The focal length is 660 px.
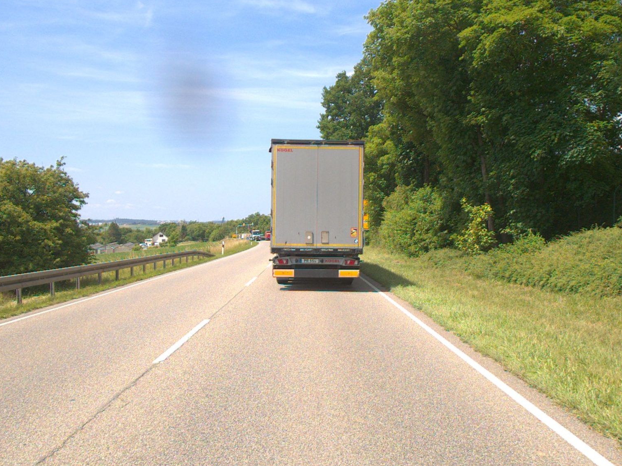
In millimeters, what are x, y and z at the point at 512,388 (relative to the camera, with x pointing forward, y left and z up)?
(6779, -2065, -1523)

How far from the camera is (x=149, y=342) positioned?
962 cm

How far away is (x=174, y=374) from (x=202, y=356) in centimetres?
110

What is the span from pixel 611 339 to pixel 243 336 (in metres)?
5.63

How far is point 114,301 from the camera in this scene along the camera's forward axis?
1642 centimetres

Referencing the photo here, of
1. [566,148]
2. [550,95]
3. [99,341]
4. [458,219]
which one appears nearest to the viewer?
[99,341]

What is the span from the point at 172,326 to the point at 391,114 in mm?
38497

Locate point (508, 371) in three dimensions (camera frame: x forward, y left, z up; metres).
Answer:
(7.72, -2.31, -1.54)

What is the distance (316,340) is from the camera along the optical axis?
31.8 feet

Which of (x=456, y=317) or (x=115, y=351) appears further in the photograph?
(x=456, y=317)

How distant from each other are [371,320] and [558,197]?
75.0 feet

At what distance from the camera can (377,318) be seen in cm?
1247

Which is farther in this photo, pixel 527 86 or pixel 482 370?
pixel 527 86

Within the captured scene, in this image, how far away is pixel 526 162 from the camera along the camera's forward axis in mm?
26135

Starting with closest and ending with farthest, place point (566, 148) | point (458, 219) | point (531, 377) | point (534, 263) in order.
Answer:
point (531, 377)
point (534, 263)
point (566, 148)
point (458, 219)

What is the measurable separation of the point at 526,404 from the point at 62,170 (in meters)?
19.8

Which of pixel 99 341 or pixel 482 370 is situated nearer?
pixel 482 370

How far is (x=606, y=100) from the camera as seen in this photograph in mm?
23926

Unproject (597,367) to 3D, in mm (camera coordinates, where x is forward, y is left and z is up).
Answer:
(7763, -3357, -1499)

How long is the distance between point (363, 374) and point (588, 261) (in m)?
12.5

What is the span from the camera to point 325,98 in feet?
243

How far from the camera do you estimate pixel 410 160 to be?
150ft

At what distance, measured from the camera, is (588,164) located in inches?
1029
